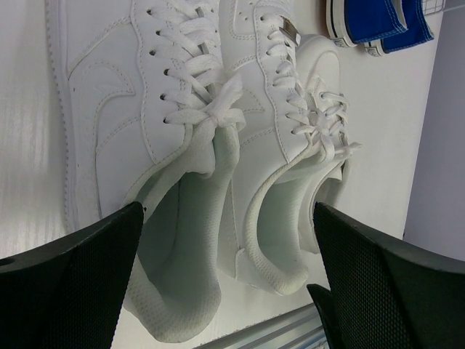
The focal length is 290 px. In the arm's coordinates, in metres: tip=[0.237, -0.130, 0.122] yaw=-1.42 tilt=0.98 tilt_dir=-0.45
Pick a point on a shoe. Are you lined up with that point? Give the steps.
Shoe: pixel (147, 94)
Spot straight below the gripper: (200, 203)
Gap right in the image ≈ -0.034 m
Gap up in the image ≈ 0.058 m
Image right, in the arm's axes = (cos(yaw), sin(yaw)) = (cos(-1.42), sin(-1.42)) = (0.150, -0.989)
Image up, in the arm's axes = (-sin(yaw), cos(yaw)) = (0.989, 0.150)
Move = gap right × image right + gap up × image up = -0.034 × (0.150, -0.989) + 0.058 × (0.989, 0.150) = (0.052, 0.042) m
Target = tip + move = (0.237, -0.130) + (0.052, 0.042) = (0.289, -0.088) m
Distance to move = √(0.052² + 0.042²) = 0.067 m
Lined up (within 0.02 m)? 0.067 ≥ 0.02, so no
